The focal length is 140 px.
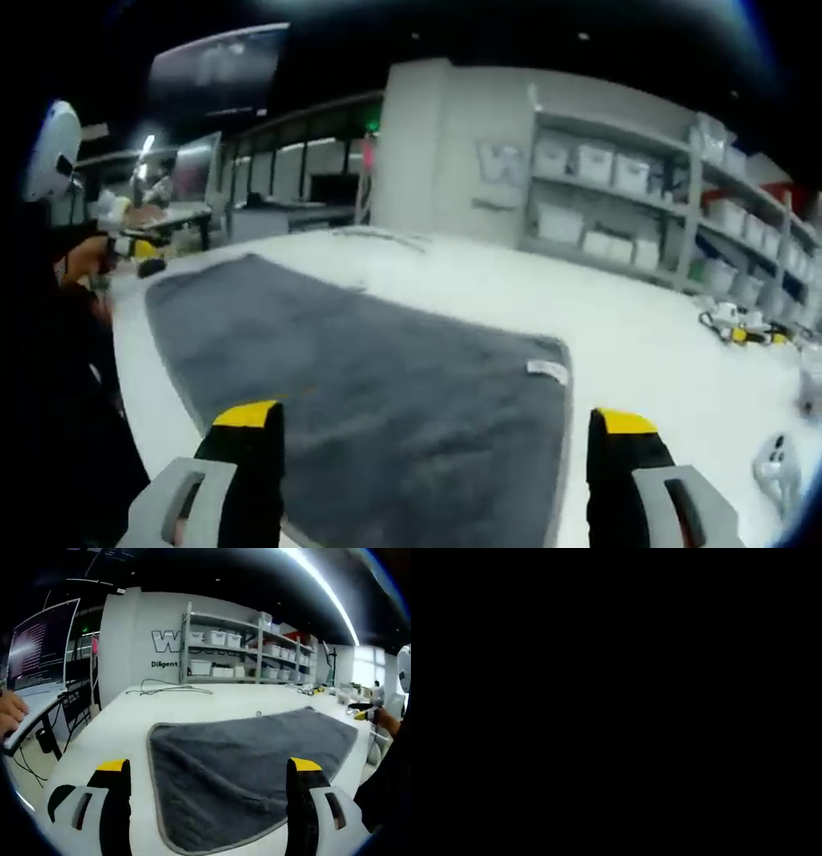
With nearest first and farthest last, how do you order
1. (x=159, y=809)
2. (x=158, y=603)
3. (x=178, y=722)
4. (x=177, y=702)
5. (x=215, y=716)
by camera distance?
(x=159, y=809) < (x=178, y=722) < (x=215, y=716) < (x=177, y=702) < (x=158, y=603)

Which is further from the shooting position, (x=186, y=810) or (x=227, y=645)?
(x=227, y=645)

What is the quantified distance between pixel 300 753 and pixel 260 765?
118 millimetres

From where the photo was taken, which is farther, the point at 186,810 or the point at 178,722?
the point at 178,722

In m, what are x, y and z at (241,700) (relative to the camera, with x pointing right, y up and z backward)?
(0.171, 0.009, -0.701)

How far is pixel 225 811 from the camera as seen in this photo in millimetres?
130

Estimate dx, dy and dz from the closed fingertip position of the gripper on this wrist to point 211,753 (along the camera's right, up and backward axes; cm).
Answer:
(0.9, -5.3, -13.5)

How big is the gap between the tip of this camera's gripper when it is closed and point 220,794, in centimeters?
9.1

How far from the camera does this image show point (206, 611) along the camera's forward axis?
8.382 ft

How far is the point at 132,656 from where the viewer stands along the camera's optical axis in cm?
218.2

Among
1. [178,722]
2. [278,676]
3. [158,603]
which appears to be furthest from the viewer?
[278,676]

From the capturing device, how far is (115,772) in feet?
0.24

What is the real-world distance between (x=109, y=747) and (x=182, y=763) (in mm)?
178

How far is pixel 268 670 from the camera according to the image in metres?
3.03

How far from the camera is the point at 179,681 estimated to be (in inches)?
105.53

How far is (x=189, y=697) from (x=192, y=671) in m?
1.82

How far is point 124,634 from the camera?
1.93m

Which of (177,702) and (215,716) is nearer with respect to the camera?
(215,716)

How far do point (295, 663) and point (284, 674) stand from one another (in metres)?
0.46

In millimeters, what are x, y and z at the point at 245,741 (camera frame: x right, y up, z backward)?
(88, -95, -304)

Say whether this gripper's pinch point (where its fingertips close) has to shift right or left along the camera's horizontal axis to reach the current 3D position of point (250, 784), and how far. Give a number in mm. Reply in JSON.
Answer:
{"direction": "right", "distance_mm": 68}

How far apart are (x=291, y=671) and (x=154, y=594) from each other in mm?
3942

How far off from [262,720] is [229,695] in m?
0.38

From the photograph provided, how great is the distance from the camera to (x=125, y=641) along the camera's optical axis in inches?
77.72

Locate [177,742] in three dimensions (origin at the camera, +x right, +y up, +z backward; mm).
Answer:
(-68, -92, -287)

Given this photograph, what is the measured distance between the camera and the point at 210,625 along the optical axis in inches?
103.22

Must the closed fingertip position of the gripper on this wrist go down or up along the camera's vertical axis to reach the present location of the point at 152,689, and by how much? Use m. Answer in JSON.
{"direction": "up", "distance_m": 0.131}
